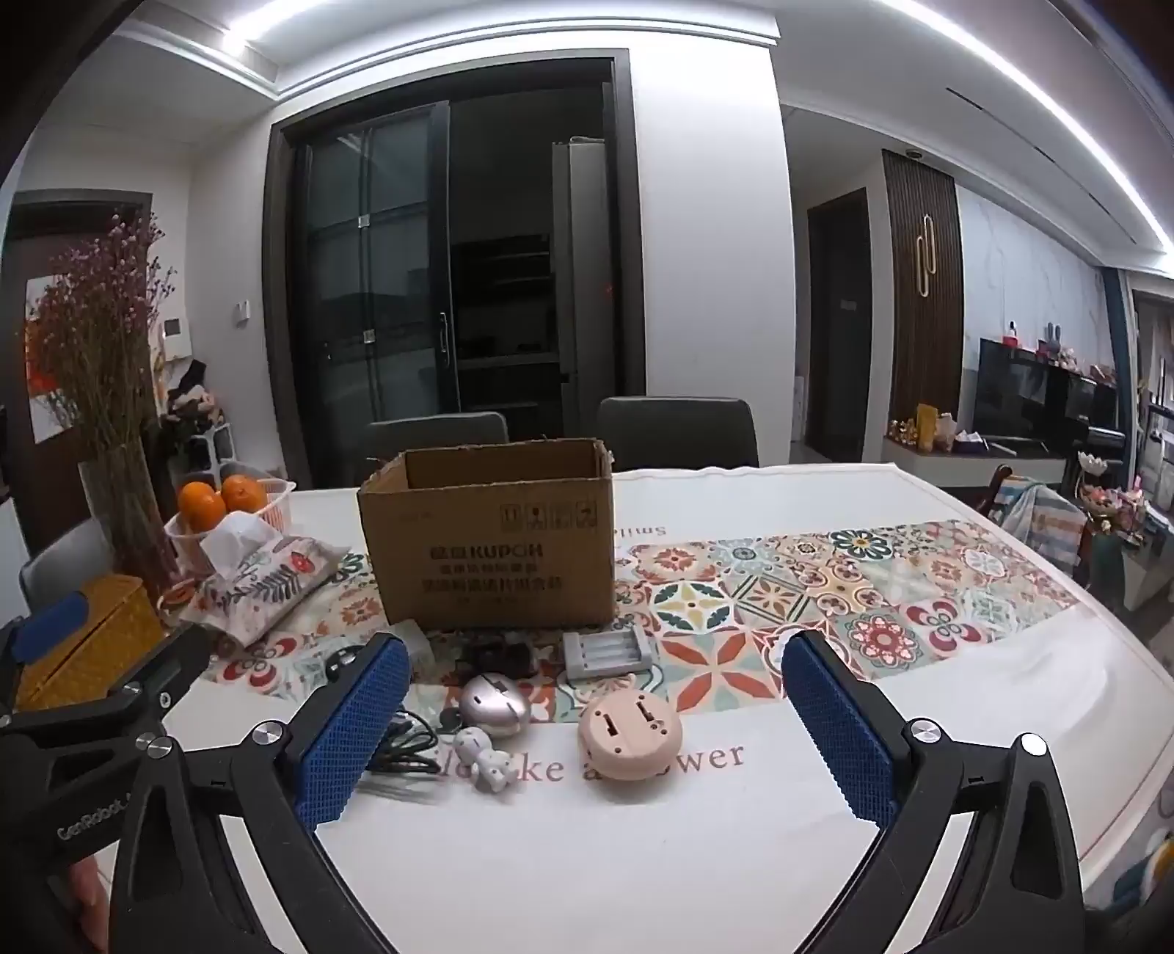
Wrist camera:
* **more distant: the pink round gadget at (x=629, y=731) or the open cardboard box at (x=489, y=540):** open cardboard box
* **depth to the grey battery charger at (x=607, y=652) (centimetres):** 39.1
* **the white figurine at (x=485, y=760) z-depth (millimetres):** 265
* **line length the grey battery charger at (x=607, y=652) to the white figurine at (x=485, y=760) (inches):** 6.2
